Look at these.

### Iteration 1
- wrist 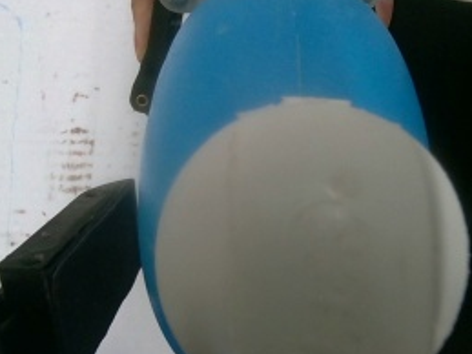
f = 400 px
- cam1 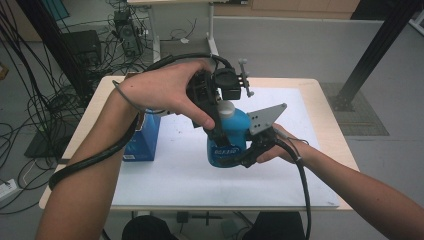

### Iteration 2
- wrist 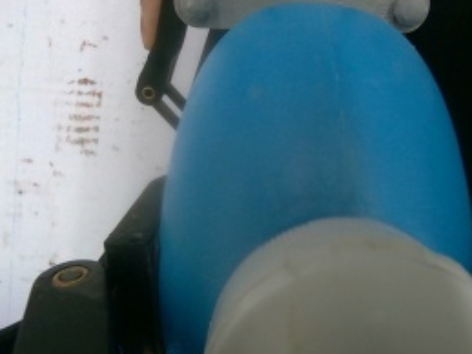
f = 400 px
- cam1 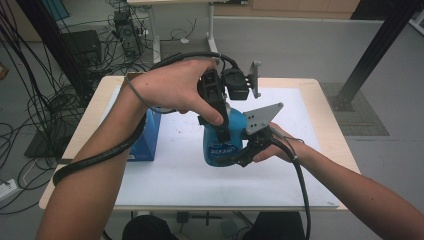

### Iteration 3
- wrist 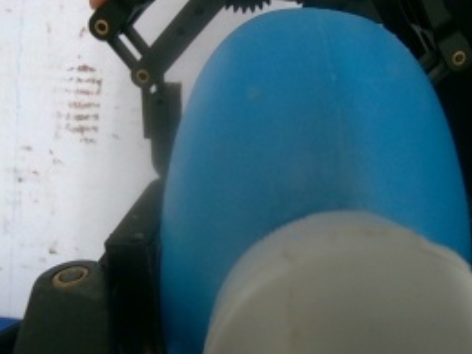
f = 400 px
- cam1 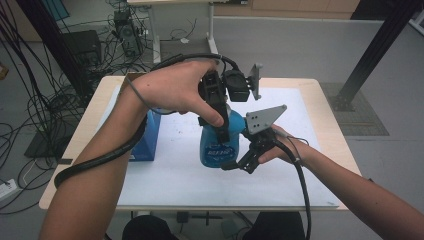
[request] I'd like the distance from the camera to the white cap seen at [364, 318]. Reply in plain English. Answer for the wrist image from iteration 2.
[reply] The distance from the camera to the white cap seen at [364, 318] is 5 cm.
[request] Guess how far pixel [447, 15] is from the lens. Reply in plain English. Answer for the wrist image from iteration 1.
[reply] Seen from the camera, pixel [447, 15] lies at a depth of 46 cm.
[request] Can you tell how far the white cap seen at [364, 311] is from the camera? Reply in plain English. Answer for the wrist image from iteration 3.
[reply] Seen from the camera, the white cap seen at [364, 311] lies at a depth of 6 cm.
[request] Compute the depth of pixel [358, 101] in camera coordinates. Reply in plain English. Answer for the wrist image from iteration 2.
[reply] Seen from the camera, pixel [358, 101] lies at a depth of 8 cm.
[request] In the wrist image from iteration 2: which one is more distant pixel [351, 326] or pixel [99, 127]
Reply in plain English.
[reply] Ranking pixel [351, 326] and pixel [99, 127] by depth, the farther comes out as pixel [99, 127].
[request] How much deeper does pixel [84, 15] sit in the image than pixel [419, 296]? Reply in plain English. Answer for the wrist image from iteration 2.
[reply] The depth of pixel [84, 15] exceeds that of pixel [419, 296] by 31 cm.
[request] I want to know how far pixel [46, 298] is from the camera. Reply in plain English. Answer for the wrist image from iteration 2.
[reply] Looking through the camera, pixel [46, 298] is about 7 cm away.
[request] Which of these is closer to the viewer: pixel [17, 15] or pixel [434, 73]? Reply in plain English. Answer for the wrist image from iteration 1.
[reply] For pixel [17, 15] versus pixel [434, 73], closer to the camera is pixel [17, 15].
